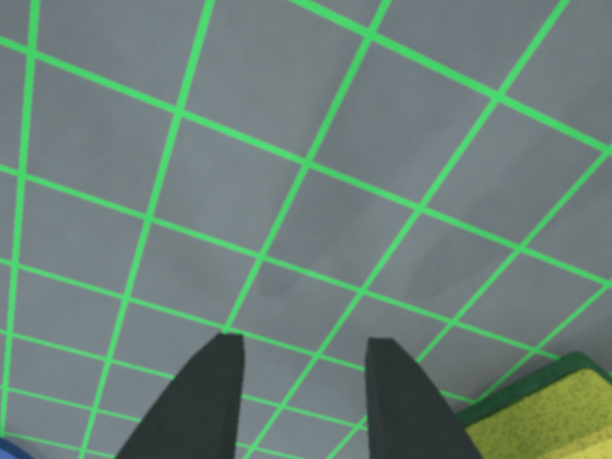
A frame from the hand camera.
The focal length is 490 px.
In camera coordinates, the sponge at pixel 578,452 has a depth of 13.3 cm.
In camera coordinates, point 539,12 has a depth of 9.5 cm.
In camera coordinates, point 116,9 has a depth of 9.6 cm.
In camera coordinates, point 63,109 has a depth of 10.7 cm.
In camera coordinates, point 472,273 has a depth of 13.2 cm.
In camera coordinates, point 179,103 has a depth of 10.6 cm.
